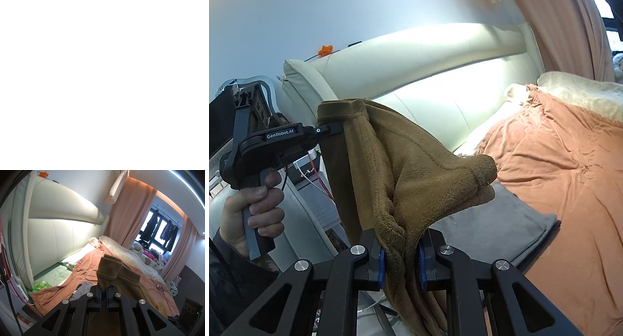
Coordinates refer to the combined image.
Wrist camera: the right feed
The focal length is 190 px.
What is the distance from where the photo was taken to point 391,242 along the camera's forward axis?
0.281 feet

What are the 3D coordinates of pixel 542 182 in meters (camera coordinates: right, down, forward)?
(0.401, 0.044, 0.512)

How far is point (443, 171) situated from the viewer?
11.0 centimetres

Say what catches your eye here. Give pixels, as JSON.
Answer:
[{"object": "bed", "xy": [583, 249]}, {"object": "grey garment", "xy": [487, 222]}, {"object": "brown fleece garment", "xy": [403, 168]}, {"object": "rust-orange blanket", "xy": [578, 156]}]

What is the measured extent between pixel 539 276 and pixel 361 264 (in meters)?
0.38

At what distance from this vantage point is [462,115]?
89.1 cm

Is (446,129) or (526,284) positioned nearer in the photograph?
(526,284)

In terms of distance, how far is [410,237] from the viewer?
0.09 metres

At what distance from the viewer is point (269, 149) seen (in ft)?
0.47

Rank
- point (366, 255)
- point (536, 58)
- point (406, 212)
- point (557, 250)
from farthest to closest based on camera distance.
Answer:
point (536, 58) > point (557, 250) > point (406, 212) > point (366, 255)

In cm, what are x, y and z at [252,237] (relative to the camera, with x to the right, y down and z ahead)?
(-15.9, 6.8, 13.0)

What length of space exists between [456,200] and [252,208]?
18.0 cm

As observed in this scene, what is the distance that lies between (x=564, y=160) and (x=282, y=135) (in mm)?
768

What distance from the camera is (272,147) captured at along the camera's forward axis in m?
0.14

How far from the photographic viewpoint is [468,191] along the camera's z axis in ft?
0.31

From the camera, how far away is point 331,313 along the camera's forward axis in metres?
0.04

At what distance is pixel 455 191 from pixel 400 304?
75 mm

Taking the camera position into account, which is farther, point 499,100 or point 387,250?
point 499,100
